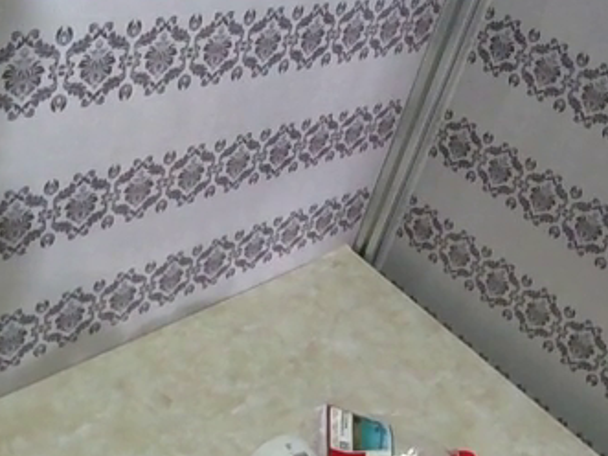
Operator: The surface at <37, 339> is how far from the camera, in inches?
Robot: 26.7 in from the camera.
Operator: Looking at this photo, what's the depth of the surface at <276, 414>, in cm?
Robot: Estimated at 75.7 cm.
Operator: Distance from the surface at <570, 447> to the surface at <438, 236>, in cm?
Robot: About 29.1 cm.
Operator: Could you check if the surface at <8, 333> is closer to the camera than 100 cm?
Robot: yes
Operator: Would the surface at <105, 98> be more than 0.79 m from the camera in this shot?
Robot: no
